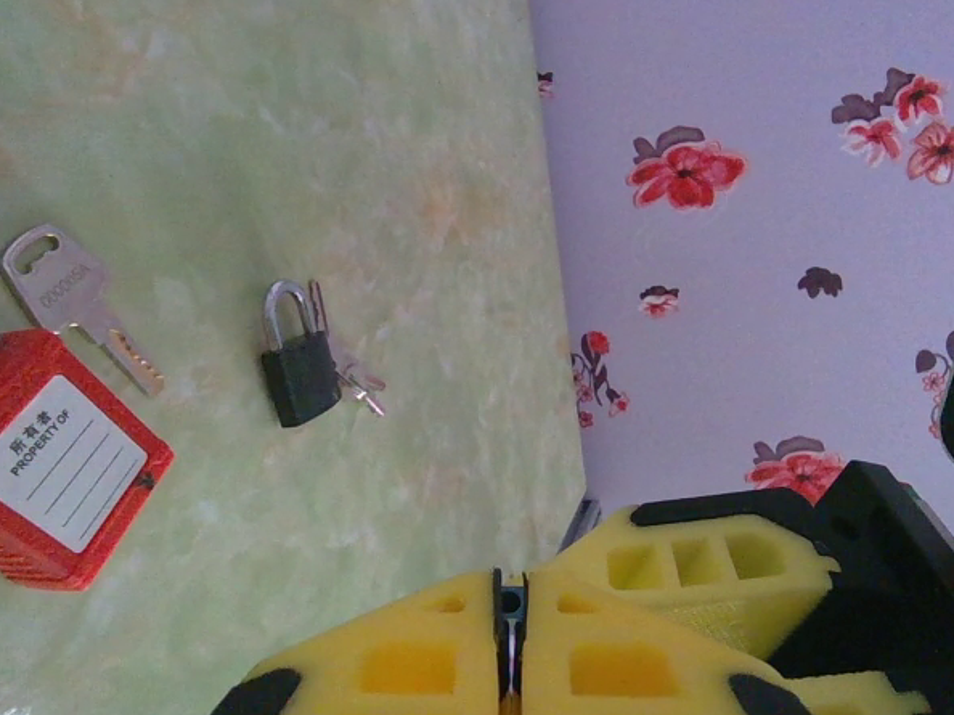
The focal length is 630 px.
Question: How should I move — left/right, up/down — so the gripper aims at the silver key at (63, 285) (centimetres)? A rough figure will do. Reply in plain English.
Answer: Needs 11 cm left and 1 cm up to point at the silver key at (63, 285).

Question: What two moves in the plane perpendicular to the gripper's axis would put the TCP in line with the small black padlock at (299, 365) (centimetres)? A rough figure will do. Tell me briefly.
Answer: Shift 8 cm left and 4 cm down.

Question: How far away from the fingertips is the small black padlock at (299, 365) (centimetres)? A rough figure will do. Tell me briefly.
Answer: approx 16 cm

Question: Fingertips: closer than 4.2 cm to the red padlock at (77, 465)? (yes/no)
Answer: no

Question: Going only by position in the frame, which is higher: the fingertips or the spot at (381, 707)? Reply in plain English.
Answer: The fingertips are higher in the frame.

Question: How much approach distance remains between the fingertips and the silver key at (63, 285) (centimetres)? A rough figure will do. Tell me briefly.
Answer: The silver key at (63, 285): 8 cm.

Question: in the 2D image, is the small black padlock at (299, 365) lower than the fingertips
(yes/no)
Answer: No.

